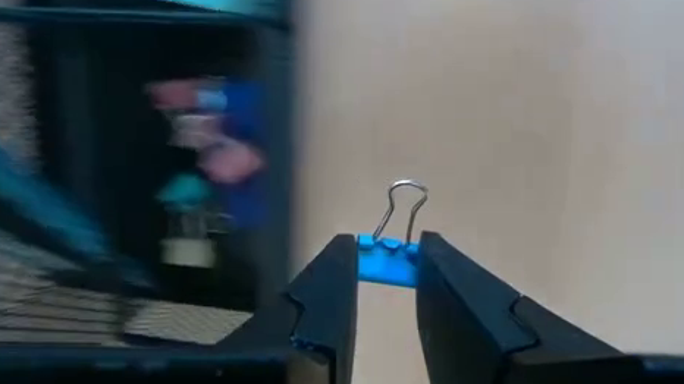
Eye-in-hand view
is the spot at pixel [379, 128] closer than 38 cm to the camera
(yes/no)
yes

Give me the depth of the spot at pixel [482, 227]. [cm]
approx. 17.0 cm

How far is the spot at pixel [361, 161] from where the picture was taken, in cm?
approx. 17.2 cm

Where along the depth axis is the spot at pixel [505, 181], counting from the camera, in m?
approx. 0.165 m

